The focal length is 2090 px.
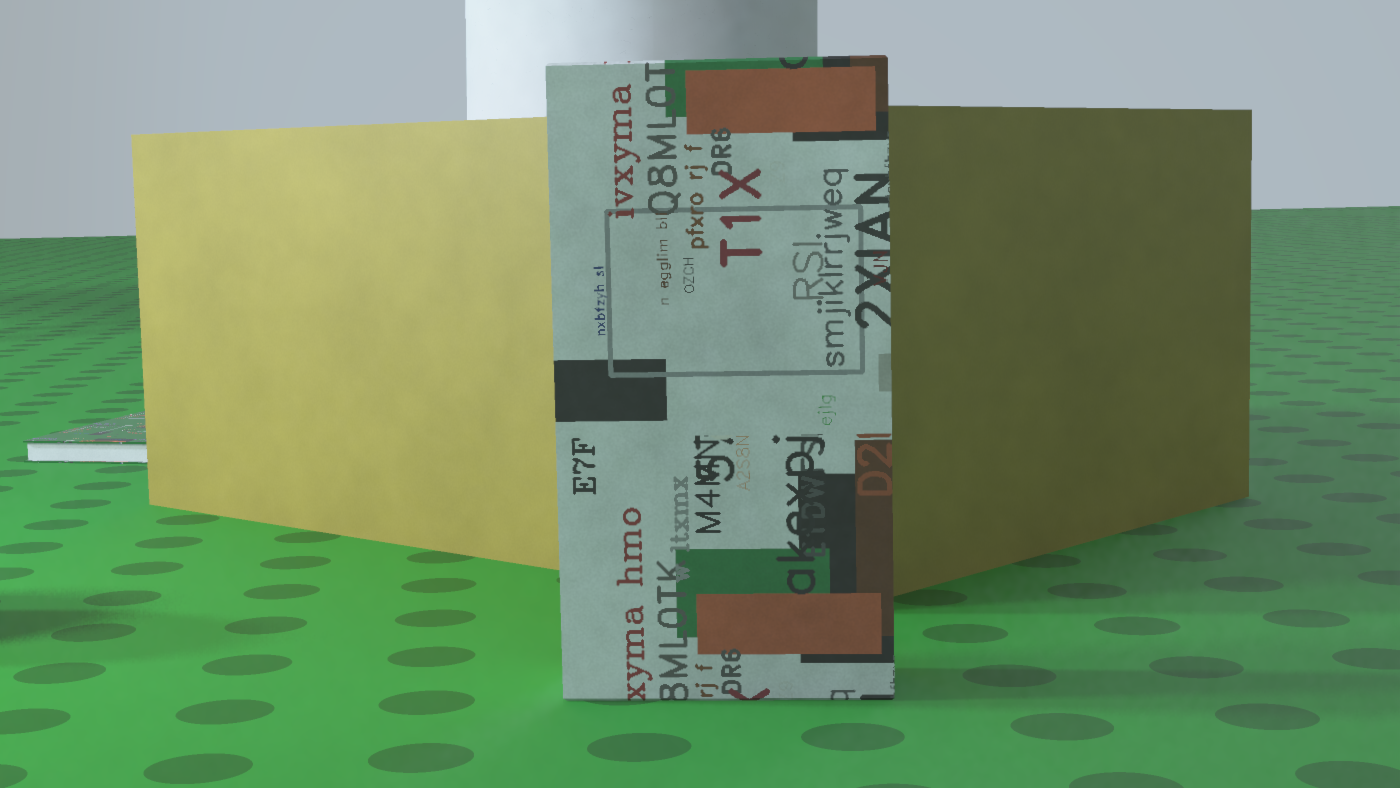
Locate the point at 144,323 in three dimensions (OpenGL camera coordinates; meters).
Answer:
(-0.254, 0.032, -0.958)

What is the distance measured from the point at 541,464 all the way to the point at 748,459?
220 millimetres

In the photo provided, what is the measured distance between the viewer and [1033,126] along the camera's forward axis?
2.559 feet

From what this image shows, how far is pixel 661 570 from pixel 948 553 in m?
0.193

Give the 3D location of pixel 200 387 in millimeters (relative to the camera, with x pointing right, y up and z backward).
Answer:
(-223, 3, -933)

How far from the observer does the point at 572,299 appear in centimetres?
58.4

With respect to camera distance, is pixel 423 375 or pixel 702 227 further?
pixel 423 375

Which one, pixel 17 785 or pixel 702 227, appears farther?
pixel 702 227

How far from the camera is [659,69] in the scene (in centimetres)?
57.5

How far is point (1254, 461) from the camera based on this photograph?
1032 millimetres

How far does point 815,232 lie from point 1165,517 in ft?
1.150

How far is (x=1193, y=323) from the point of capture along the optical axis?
0.881 m

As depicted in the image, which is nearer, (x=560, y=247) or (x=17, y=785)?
(x=17, y=785)

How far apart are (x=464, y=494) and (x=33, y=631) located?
0.182 metres

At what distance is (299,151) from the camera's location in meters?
0.871

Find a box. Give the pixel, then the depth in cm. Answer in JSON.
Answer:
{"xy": [723, 377], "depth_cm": 58.3}

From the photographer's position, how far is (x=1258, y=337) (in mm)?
1723

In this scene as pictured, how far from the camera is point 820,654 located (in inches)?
23.22
